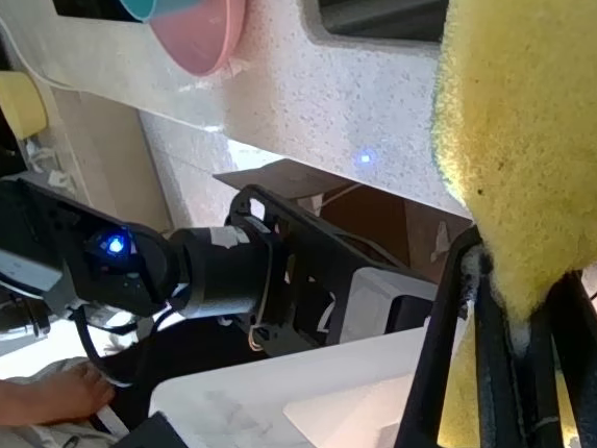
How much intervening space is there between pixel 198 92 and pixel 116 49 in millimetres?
211

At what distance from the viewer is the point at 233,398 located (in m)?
0.352

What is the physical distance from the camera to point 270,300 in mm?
669

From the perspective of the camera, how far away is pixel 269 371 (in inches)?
14.99

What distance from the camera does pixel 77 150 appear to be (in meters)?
1.303

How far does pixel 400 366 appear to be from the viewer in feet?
1.344

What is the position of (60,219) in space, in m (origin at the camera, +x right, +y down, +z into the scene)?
(-0.185, -0.002, 0.596)

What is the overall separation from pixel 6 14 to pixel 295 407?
110.8 cm

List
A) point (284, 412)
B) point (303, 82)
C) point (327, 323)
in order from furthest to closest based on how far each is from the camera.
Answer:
point (327, 323), point (303, 82), point (284, 412)

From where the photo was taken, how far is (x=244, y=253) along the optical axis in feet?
2.176

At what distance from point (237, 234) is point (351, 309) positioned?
15.6 centimetres

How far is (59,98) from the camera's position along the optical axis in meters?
1.244

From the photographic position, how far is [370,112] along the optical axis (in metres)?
0.462

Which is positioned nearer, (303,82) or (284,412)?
(284,412)

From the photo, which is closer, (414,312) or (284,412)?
(284,412)

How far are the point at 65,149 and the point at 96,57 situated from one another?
417mm

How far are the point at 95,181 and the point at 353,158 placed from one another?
0.911 metres

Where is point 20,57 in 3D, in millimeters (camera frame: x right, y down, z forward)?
(-435, -264, 1229)

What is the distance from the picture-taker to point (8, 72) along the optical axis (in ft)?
4.210

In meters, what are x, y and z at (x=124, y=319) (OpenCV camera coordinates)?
(-0.149, 0.085, 0.635)

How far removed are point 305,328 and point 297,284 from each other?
4.2 centimetres

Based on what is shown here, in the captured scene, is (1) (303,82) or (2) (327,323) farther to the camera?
(2) (327,323)

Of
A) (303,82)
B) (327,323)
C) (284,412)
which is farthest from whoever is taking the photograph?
(327,323)
